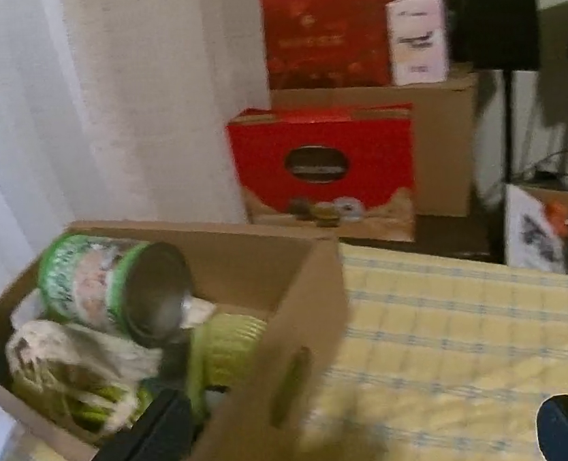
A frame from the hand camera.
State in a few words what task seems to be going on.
Packing or unpacking a box
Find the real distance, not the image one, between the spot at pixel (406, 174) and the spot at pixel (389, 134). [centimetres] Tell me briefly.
Looks like 7.6 centimeters.
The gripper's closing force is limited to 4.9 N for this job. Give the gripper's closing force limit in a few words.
4.9 N
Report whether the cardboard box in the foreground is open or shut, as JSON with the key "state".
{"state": "open"}
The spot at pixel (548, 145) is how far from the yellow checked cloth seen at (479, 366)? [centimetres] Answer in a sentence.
The distance is about 91.5 centimeters.
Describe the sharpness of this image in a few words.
Somewhat blurry and soft
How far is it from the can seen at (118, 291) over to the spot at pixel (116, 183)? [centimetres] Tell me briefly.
About 19.0 centimeters.
